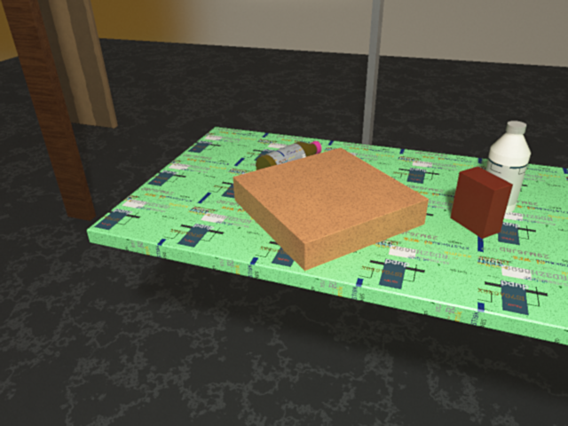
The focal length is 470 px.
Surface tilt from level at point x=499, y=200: 90 degrees
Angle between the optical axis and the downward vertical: 58 degrees
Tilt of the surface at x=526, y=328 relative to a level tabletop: 90 degrees
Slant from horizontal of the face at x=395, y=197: 0 degrees
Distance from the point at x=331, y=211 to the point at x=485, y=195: 253 millimeters
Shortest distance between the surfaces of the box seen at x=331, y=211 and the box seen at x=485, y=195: 55 millimeters
